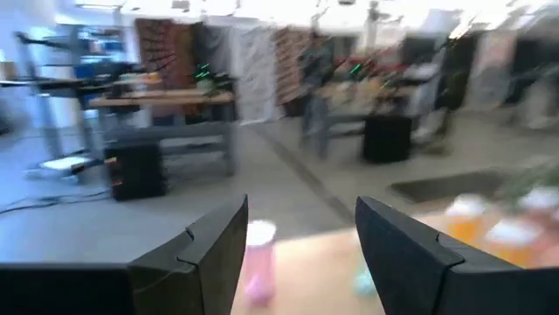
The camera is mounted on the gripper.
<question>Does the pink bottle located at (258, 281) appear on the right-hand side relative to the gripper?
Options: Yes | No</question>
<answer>No</answer>
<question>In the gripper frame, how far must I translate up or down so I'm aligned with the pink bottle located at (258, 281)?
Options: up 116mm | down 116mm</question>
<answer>down 116mm</answer>
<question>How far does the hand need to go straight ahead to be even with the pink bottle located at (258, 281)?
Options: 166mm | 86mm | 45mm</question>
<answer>86mm</answer>
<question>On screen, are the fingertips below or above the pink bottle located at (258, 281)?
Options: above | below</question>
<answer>above</answer>
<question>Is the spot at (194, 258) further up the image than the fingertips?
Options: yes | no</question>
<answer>no</answer>
